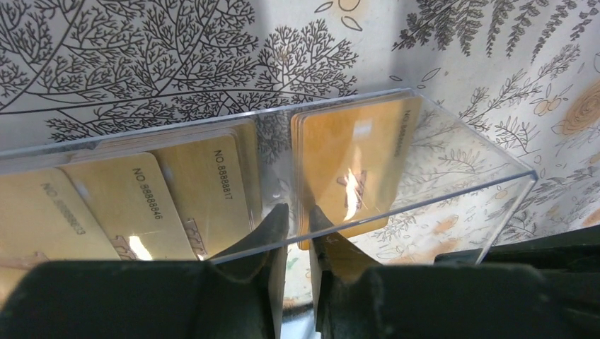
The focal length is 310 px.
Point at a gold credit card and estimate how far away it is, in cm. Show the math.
Location: (119, 183)
Edge pixels: (100, 224), (170, 195)
Size in pixels = sqrt((170 - 100)**2 + (224 - 195)**2) = 76 px
Physical size ~ 2.7 cm
Distance from the camera = focal length * physical size / size in pixels = 310 * 2.7 / 76 = 11.0 cm
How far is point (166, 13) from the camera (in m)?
0.087
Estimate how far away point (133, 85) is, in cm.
9.7
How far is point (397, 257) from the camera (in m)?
0.238
